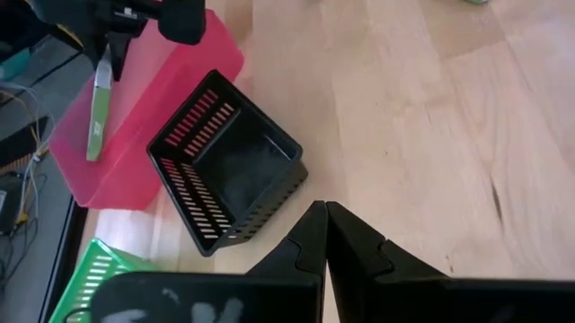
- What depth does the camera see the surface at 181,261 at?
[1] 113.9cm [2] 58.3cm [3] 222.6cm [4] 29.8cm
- [4] 29.8cm
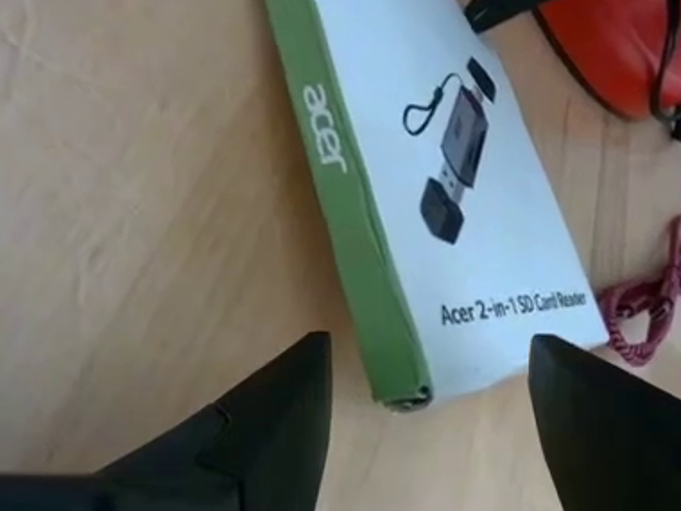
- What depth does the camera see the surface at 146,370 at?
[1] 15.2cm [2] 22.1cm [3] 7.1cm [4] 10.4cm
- [4] 10.4cm
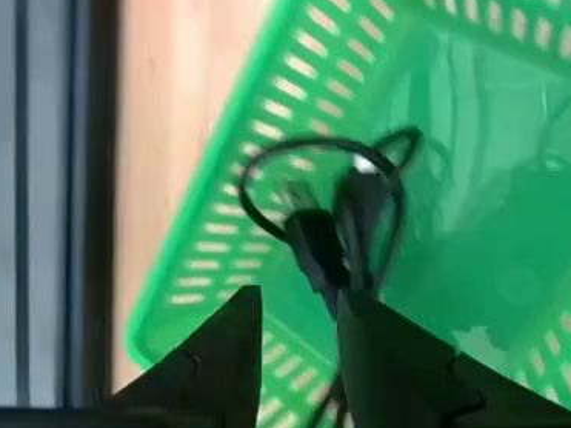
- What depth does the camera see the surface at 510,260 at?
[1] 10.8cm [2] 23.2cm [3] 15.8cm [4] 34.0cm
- [3] 15.8cm
